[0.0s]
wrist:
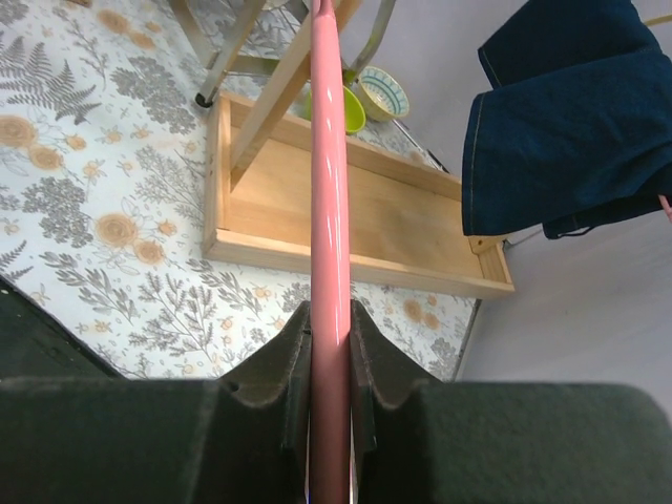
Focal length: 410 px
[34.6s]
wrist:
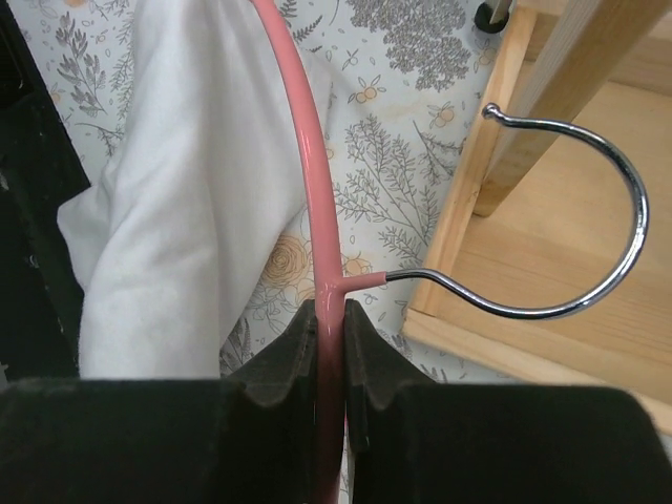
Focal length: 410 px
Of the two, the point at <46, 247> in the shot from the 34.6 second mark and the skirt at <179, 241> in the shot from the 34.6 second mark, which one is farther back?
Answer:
Probably the point at <46, 247> in the shot from the 34.6 second mark.
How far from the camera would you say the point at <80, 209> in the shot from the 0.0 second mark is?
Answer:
443 millimeters from the camera.
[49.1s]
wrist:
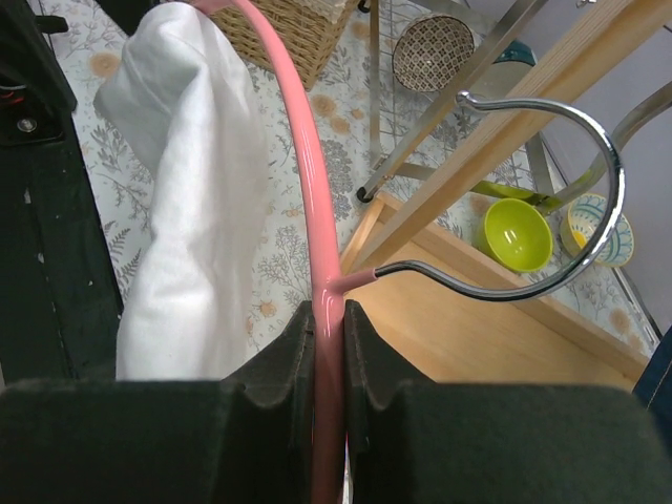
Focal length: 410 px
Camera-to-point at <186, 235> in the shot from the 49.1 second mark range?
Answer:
Somewhere near 206 millimeters.
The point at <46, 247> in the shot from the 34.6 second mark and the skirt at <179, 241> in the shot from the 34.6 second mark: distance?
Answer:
Somewhere around 212 millimeters.
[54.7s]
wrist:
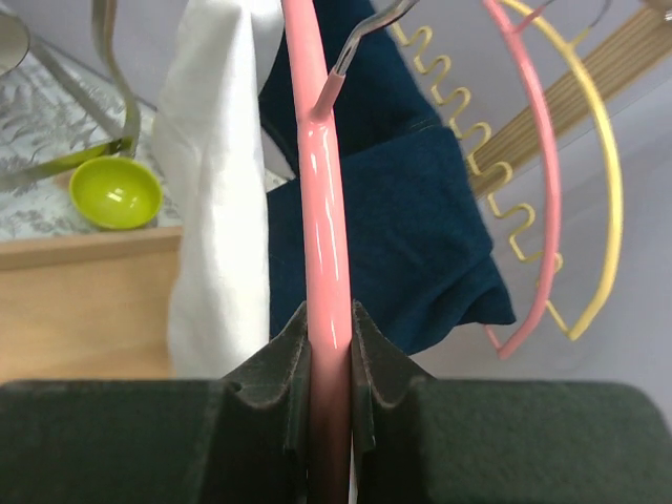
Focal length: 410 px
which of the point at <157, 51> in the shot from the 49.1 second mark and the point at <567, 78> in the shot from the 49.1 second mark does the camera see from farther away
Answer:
The point at <157, 51> in the shot from the 49.1 second mark, it's more distant.
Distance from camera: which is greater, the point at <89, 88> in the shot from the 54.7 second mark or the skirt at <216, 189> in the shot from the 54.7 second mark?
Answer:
The point at <89, 88> in the shot from the 54.7 second mark, by depth.
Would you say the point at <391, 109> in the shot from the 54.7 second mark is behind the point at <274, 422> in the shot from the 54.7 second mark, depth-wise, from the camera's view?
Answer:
yes
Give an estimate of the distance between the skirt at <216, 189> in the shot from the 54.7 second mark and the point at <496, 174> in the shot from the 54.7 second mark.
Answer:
It's about 354 millimeters.
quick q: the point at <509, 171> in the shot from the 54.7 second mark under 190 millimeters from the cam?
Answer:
no
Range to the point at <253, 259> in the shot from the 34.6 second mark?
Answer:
I'd say 267 millimeters.
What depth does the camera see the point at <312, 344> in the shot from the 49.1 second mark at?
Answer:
That's 104 millimeters.
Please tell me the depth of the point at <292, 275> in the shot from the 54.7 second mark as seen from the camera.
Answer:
Roughly 364 millimeters.
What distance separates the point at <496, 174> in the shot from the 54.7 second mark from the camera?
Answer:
Estimated at 464 millimeters.
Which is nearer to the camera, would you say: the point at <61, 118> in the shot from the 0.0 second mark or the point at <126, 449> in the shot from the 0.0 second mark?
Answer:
The point at <126, 449> in the shot from the 0.0 second mark, it seems.
